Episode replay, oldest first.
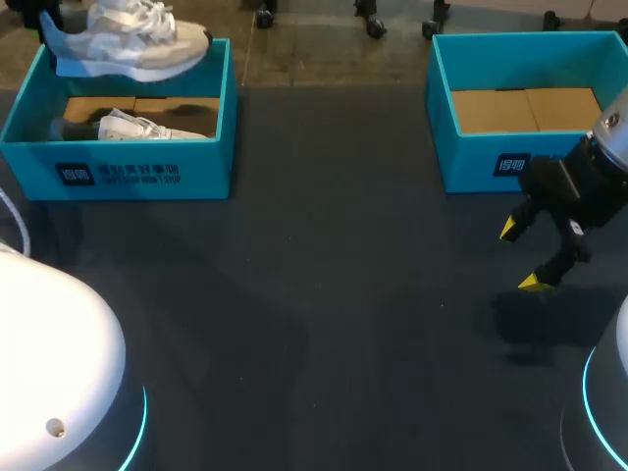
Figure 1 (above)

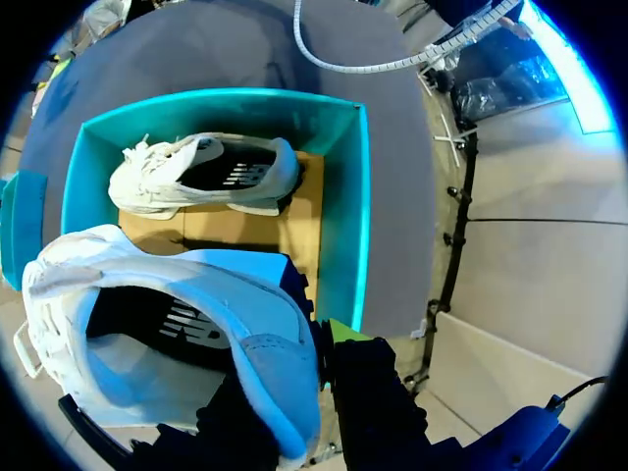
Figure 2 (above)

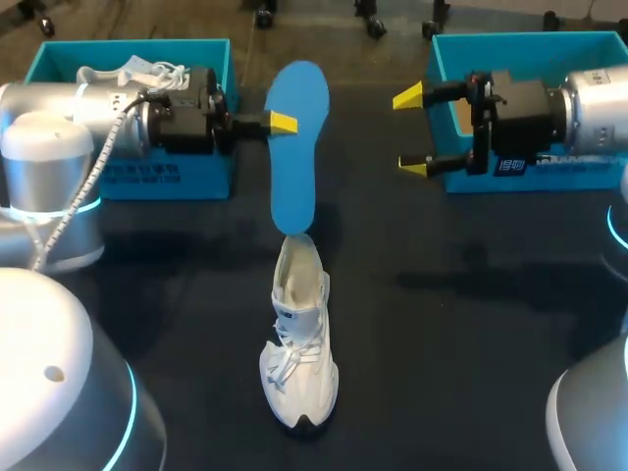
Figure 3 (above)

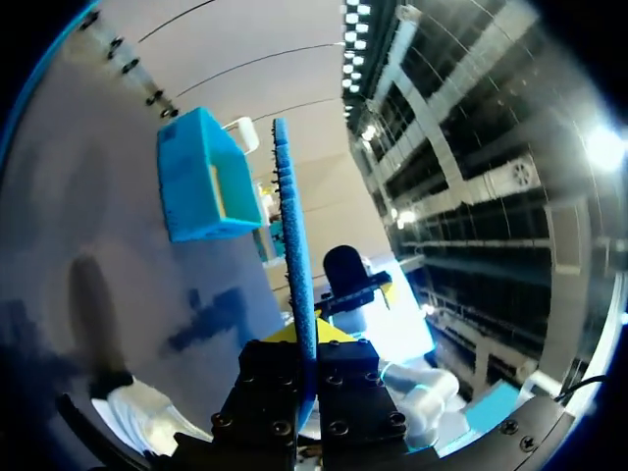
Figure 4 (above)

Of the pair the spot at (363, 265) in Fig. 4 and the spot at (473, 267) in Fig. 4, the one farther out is the spot at (473, 267) in Fig. 4.
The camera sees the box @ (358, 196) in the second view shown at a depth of 19cm.
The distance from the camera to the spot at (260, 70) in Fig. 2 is 28cm.
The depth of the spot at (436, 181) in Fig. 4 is 426cm.
